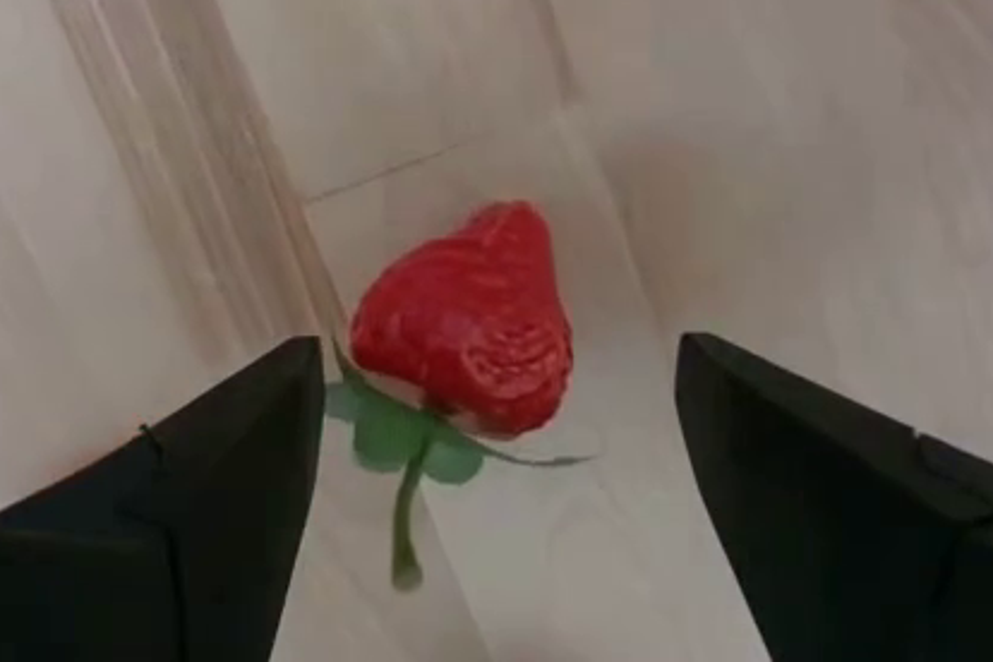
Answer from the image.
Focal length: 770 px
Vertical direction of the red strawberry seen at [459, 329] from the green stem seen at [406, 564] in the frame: up
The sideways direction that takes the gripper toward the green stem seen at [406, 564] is left.
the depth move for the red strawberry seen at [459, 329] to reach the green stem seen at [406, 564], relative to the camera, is farther
